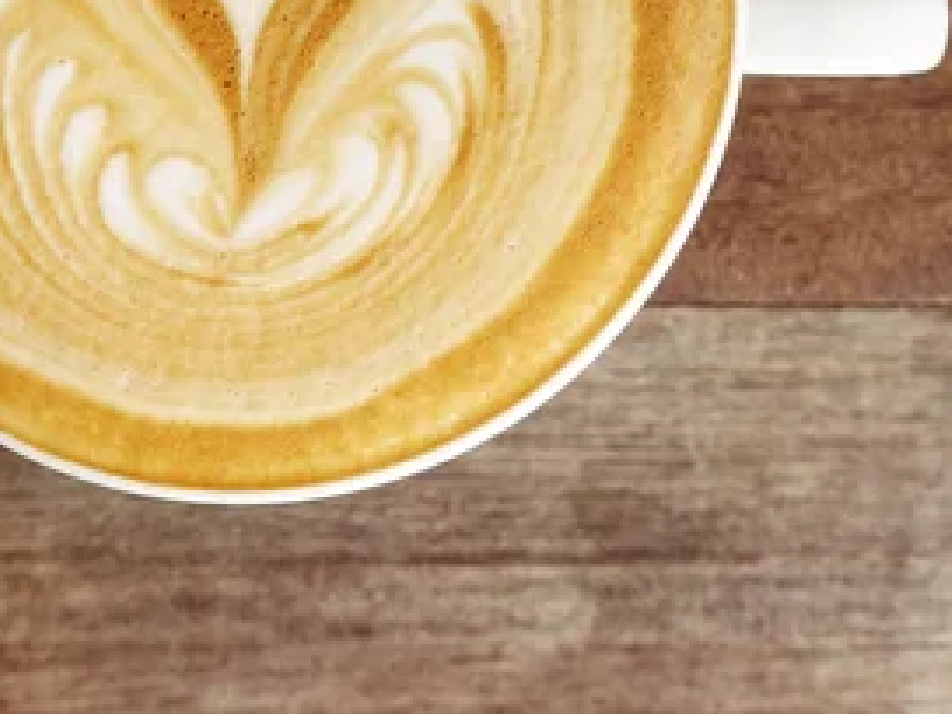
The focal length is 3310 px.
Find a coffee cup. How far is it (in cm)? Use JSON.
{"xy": [264, 5], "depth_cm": 33.8}
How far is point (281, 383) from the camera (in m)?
0.335
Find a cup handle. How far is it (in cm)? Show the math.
Location: (845, 22)
Edge pixels: (750, 19), (950, 22)
Span in the image = sqrt((950 - 750)^2 + (22 - 19)^2) = 200 px
Actual span: about 2.1 cm
Depth = focal length * actual span / span in the image = 3310 * 2.1 / 200 = 34.8 cm
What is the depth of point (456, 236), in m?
0.335
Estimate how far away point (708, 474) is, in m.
0.382
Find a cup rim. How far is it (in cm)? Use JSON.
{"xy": [495, 418], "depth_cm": 33.3}
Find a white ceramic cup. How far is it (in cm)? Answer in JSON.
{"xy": [768, 43], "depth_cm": 34.0}
